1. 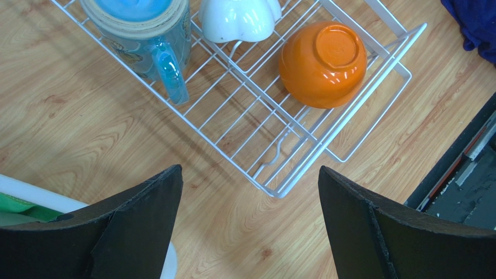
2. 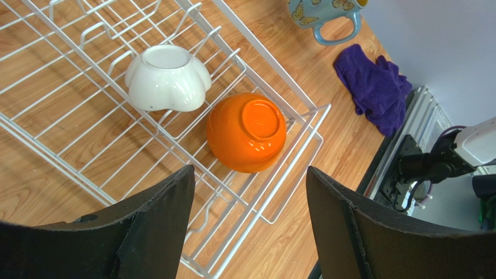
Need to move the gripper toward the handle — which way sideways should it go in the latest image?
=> right
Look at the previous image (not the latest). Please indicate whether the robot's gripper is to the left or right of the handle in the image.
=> right
